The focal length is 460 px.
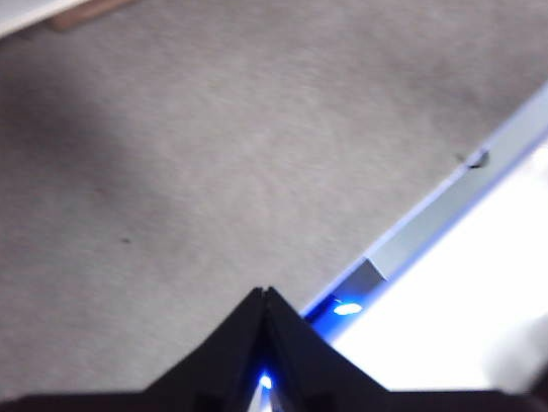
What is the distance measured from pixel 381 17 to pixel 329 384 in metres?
0.367

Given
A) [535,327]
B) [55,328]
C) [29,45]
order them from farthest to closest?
[535,327] → [29,45] → [55,328]

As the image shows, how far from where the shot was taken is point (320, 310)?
321 millimetres

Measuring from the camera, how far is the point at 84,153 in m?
0.298

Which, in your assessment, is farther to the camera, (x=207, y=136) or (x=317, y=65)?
(x=317, y=65)

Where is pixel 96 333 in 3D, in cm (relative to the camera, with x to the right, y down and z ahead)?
(-10.8, 7.8, 27.8)

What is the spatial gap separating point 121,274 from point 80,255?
1.09 inches

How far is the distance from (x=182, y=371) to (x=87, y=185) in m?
0.237

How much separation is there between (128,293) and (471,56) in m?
0.340

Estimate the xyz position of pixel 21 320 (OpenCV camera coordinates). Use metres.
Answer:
(-0.149, 0.067, 0.268)

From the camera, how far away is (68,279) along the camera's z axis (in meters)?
0.279

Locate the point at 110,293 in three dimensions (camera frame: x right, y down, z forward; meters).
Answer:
(-0.102, 0.054, 0.284)

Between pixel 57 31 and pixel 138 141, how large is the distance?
9.2 centimetres

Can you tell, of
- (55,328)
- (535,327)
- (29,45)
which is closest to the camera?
(55,328)

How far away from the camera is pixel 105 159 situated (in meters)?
0.300

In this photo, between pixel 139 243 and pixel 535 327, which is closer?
pixel 139 243

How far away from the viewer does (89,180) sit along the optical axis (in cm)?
29.5

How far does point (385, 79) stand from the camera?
374 mm

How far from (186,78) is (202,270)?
13.7cm

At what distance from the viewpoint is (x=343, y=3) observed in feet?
1.239

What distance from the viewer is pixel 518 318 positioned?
356 millimetres

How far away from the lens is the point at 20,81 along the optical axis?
0.296 meters

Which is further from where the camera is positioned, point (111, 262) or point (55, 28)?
point (55, 28)
